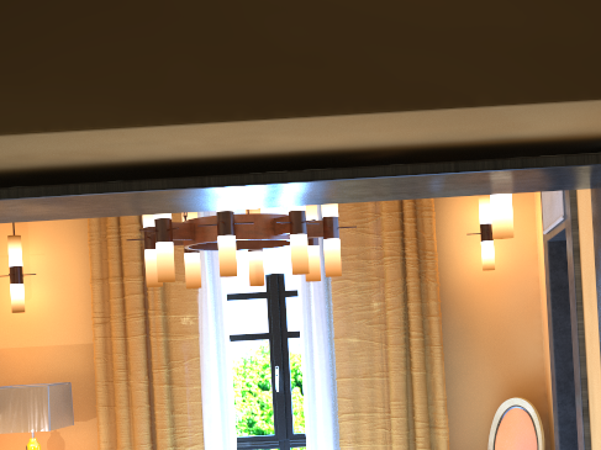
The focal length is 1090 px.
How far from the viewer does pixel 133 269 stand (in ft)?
25.2

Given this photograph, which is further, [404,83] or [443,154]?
[443,154]

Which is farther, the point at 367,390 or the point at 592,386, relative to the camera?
the point at 367,390

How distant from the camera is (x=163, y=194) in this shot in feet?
12.0

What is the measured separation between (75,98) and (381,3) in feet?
2.82

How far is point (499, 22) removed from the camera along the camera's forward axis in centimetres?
295

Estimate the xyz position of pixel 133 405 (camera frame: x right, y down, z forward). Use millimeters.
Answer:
(-1143, 1241, 7581)

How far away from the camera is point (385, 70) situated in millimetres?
2971

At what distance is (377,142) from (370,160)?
1.10 feet

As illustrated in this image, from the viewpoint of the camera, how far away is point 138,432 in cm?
755

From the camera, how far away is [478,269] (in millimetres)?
7646

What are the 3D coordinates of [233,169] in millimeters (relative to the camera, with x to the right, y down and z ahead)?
(-222, -184, 3774)

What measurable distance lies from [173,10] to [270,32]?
268 mm

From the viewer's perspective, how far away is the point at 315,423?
7.58m

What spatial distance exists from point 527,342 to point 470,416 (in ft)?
2.16

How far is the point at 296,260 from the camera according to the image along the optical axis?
18.0ft

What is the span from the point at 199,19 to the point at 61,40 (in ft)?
1.23

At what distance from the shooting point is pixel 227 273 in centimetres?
538

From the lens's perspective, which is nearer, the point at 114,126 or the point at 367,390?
the point at 114,126

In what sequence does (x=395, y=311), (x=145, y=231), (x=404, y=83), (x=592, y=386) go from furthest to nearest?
(x=395, y=311), (x=145, y=231), (x=592, y=386), (x=404, y=83)

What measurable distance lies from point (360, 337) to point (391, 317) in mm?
267

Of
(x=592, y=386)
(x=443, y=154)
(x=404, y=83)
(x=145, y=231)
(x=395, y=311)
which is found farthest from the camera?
(x=395, y=311)

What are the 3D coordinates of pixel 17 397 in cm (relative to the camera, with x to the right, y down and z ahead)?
(-182, 112, 719)
